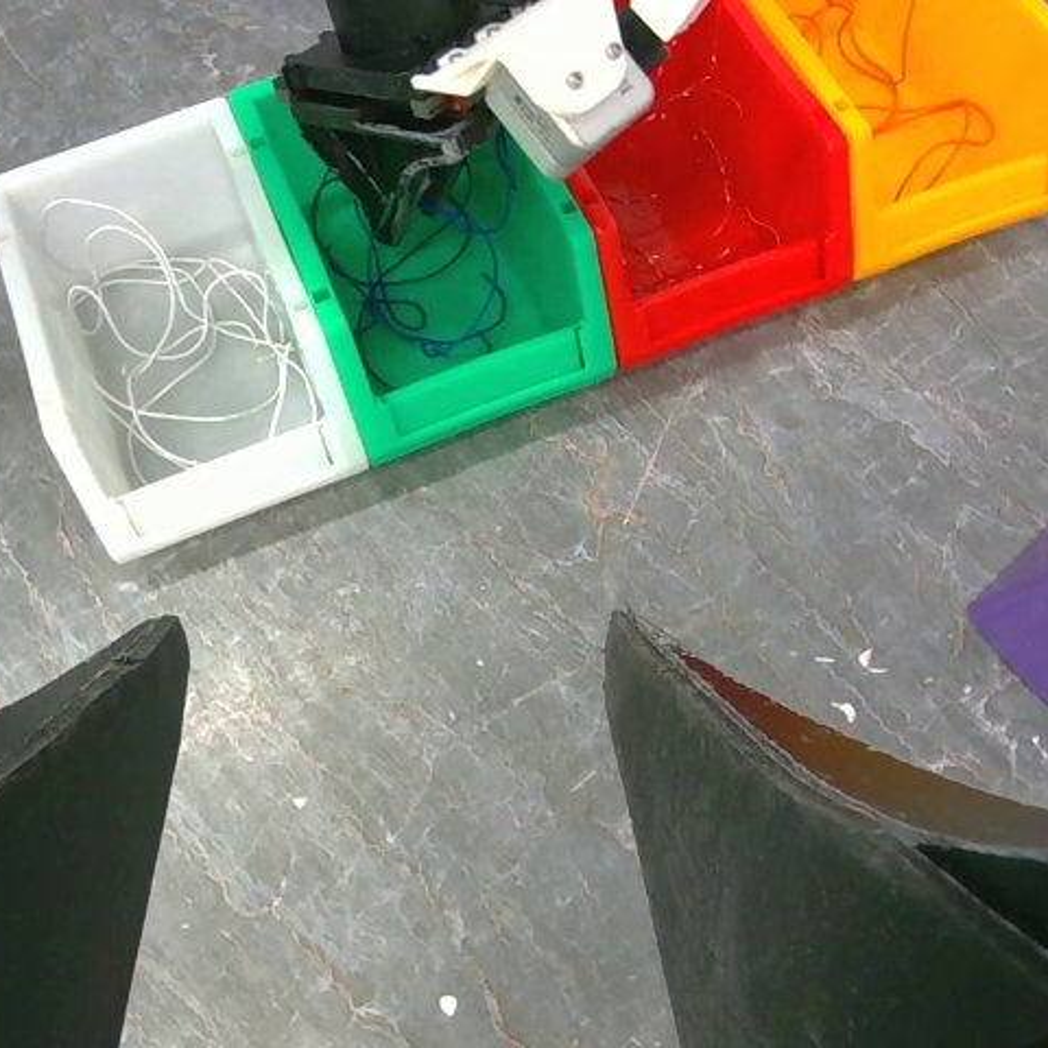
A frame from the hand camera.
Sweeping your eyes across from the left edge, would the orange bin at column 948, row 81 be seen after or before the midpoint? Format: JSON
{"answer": "after"}

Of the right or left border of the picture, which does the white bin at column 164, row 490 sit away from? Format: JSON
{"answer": "right"}

